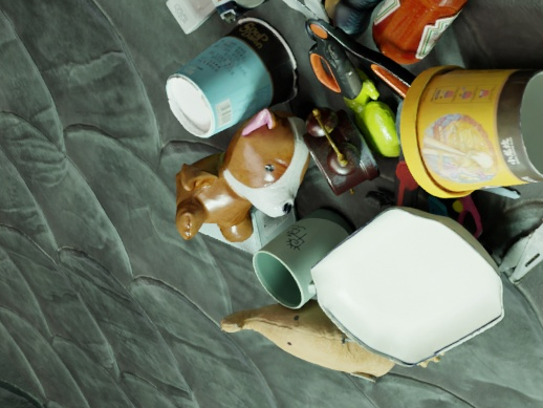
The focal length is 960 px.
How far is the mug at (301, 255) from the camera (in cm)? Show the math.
Opposite edges: (265, 289), (351, 224)
Actual span ≈ 12.9 cm
Apparent span = √((351 - 265)² + (289 - 224)²) = 108 px
Distance = focal length · actual span / apparent span = 960 · 12.9 / 108 = 114.7 cm
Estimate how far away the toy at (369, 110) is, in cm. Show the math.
Opposite edges: (358, 72), (397, 157)
Actual span ≈ 9.7 cm
Apparent span = √((397 - 358)² + (157 - 72)²) = 94 px
Distance = focal length · actual span / apparent span = 960 · 9.7 / 94 = 99.1 cm
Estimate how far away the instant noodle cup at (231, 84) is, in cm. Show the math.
Opposite edges: (182, 126), (286, 42)
Actual span ≈ 15.0 cm
Apparent span = √((286 - 182)² + (126 - 42)²) = 134 px
Distance = focal length · actual span / apparent span = 960 · 15.0 / 134 = 107.5 cm
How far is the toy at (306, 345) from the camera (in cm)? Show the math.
Opposite edges: (229, 314), (388, 372)
Actual span ≈ 20.6 cm
Apparent span = √((388 - 229)² + (372 - 314)²) = 169 px
Distance = focal length · actual span / apparent span = 960 · 20.6 / 169 = 117.0 cm
